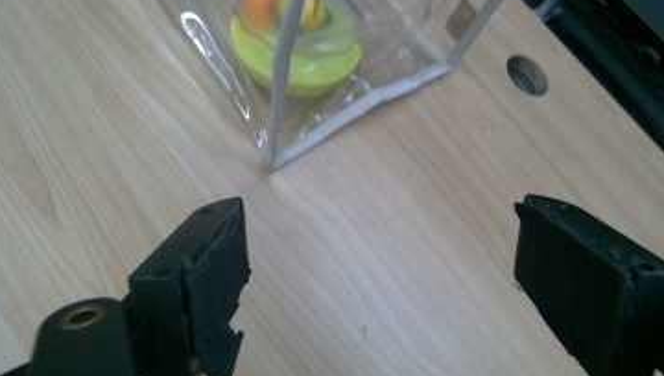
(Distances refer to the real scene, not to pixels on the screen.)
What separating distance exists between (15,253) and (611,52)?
2114 mm

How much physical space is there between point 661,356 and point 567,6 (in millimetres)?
2113

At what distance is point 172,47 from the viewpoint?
0.28 metres

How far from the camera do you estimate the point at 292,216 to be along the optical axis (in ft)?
0.85

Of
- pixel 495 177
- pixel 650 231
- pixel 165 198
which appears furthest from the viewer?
pixel 650 231

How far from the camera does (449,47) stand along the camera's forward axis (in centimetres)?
36.6

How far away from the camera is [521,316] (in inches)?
10.93

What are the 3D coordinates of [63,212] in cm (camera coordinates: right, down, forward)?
(-14.5, 1.4, 22.2)

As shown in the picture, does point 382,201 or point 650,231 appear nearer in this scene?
point 382,201

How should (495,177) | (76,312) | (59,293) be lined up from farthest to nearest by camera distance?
1. (495,177)
2. (59,293)
3. (76,312)

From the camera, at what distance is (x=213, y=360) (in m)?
0.07

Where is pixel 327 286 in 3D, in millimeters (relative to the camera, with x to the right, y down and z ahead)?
(-3, 61, 248)

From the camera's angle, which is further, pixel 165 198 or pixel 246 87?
pixel 246 87

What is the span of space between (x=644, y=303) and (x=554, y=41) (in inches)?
17.66

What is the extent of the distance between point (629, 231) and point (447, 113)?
0.652 ft

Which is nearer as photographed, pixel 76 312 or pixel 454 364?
pixel 76 312

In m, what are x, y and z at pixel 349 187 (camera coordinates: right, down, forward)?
(0.013, -0.001, 0.280)

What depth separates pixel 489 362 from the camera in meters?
0.26

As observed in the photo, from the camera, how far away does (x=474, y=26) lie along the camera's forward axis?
0.32 metres

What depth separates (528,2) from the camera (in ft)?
5.46

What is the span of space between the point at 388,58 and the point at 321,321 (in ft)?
0.72

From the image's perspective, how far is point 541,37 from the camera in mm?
421

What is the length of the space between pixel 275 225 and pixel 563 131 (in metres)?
0.29
